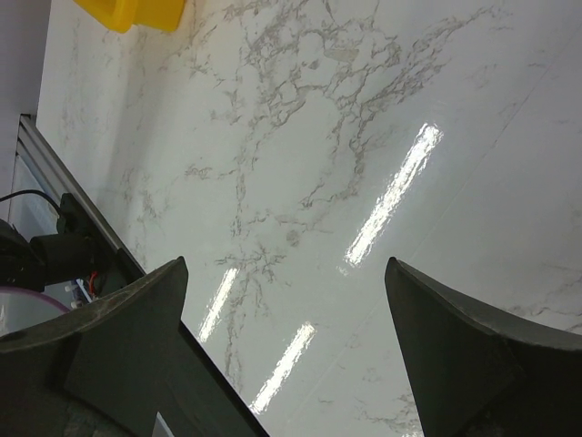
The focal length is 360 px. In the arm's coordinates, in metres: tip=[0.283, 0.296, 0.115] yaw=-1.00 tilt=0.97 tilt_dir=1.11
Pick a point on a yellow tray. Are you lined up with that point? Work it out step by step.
Yellow tray: pixel (115, 14)
Spot straight below the gripper: (380, 241)
Error right in the image ≈ -0.197 m
Error up in the image ≈ 0.175 m
Image right, in the arm's axes = (cos(yaw), sin(yaw)) = (cos(-1.00), sin(-1.00)) = (0.540, -0.841)
Image up, in the arm's axes = (-sin(yaw), cos(yaw)) = (0.841, 0.540)
Move = error right · image right + error up · image up = -0.197 · (0.540, -0.841) + 0.175 · (0.841, 0.540) = (0.041, 0.260) m
Target = tip + move = (0.283, 0.296) + (0.041, 0.260) = (0.324, 0.556) m
Distance to move = √(0.041² + 0.260²) = 0.263 m
Lined up (within 0.02 m)? 0.263 ≥ 0.02, so no
